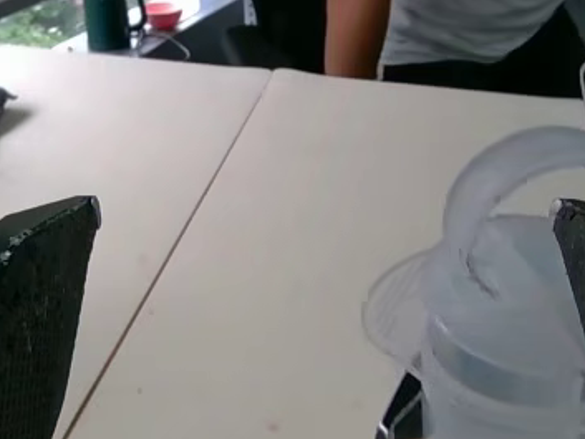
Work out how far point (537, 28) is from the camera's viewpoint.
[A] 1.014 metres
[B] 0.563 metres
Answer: A
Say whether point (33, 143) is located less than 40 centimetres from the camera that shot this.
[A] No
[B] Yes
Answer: A
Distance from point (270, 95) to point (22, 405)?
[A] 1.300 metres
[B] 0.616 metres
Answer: B
